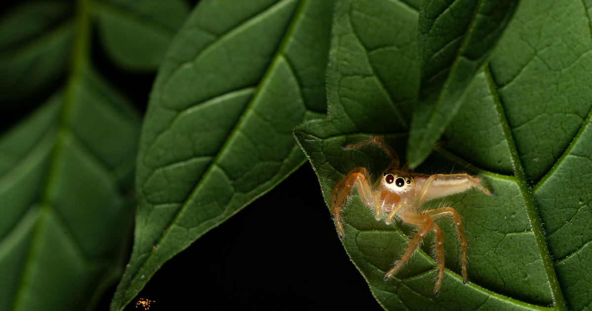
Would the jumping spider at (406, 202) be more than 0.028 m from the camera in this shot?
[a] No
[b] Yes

b

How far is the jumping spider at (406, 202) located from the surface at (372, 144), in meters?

0.008 m

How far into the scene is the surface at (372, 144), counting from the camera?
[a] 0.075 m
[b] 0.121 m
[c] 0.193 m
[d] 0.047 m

d

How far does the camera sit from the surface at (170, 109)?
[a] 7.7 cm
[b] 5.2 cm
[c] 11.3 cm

b

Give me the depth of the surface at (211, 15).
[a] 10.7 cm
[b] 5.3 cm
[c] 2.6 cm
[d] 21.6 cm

b

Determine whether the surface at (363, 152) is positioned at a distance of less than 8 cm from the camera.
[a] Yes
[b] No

a

